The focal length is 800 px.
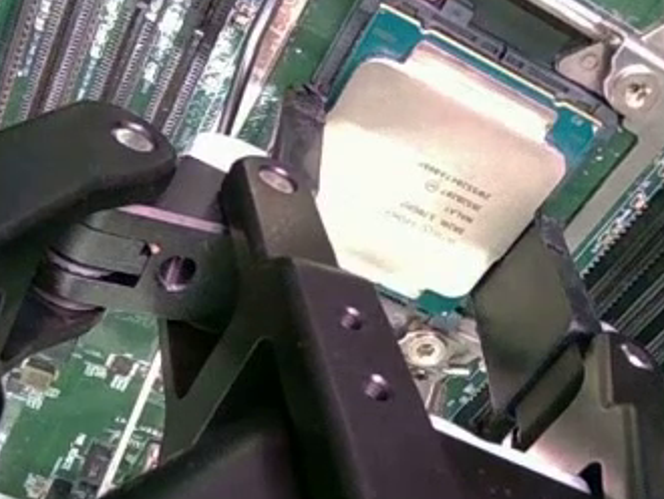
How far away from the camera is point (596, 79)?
138 millimetres

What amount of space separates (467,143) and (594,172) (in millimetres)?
28

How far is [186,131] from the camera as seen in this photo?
148 millimetres

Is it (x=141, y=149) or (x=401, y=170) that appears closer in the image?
(x=141, y=149)

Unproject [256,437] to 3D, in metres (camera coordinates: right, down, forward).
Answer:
(-0.007, 0.018, 0.076)

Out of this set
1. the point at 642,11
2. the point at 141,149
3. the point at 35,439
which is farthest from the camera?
the point at 35,439

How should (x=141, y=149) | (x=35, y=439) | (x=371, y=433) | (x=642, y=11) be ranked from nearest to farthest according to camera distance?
1. (x=371, y=433)
2. (x=141, y=149)
3. (x=642, y=11)
4. (x=35, y=439)

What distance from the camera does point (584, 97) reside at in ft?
0.46

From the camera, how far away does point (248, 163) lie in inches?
4.47

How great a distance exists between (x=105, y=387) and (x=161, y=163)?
0.337ft

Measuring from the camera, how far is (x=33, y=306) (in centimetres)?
10.3

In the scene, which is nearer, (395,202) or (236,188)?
(236,188)

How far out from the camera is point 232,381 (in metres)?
0.09

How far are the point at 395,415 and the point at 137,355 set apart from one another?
121 millimetres

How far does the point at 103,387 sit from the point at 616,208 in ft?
0.41

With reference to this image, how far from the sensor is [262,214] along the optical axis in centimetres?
10.3

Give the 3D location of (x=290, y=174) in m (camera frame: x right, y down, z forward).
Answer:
(-0.006, -0.011, 0.117)

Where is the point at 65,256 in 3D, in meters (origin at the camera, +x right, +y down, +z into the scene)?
(-0.034, 0.001, 0.103)

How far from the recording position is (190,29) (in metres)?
0.14

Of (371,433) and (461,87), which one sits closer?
(371,433)

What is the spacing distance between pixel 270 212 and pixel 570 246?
80 millimetres

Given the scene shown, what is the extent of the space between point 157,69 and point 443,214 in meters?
0.06

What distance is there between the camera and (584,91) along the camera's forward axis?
140 mm
